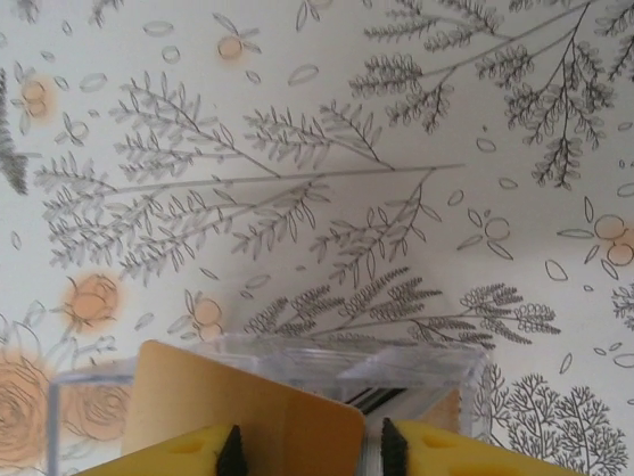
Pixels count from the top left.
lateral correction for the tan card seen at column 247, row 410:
Left
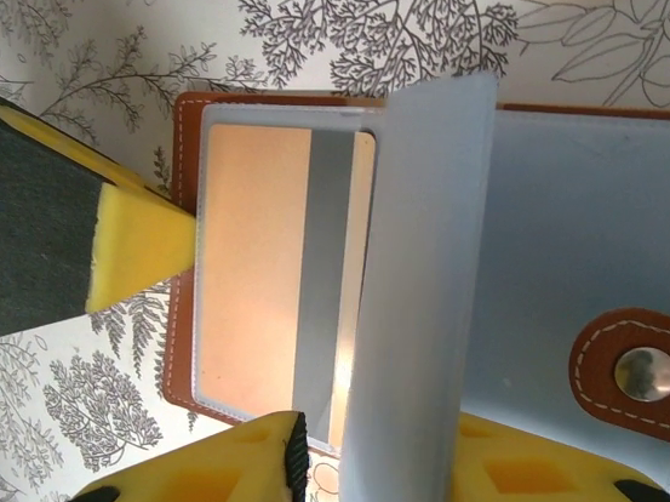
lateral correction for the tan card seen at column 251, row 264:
Left
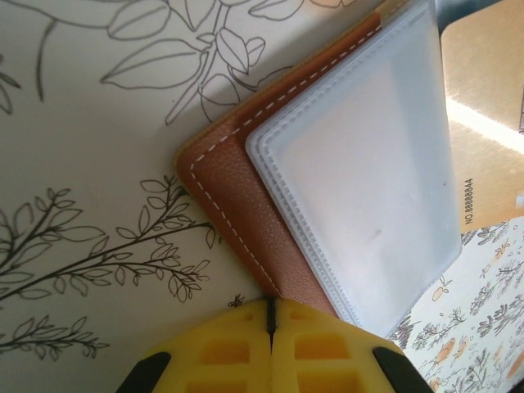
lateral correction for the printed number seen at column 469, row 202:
Right
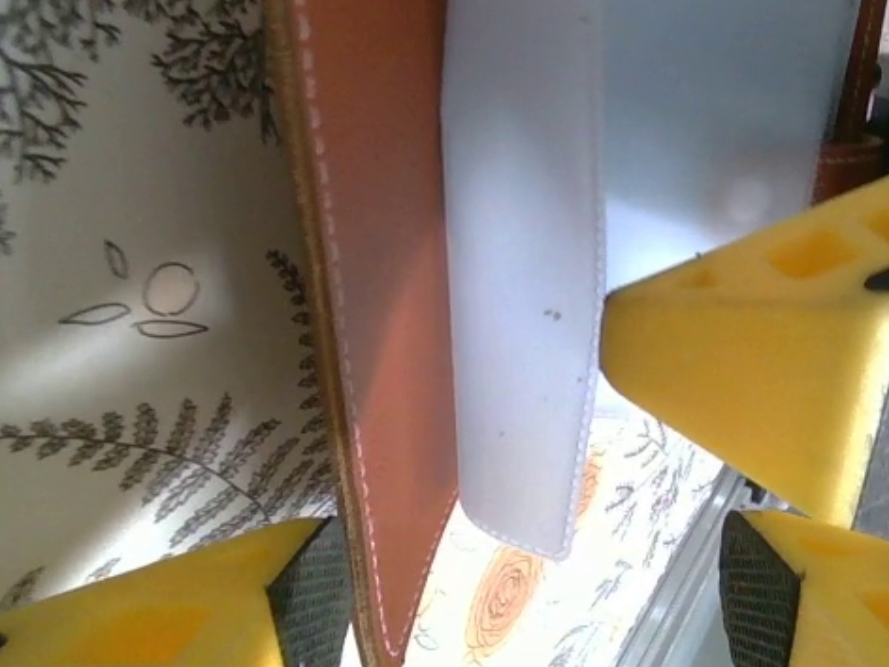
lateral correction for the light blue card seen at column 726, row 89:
Right
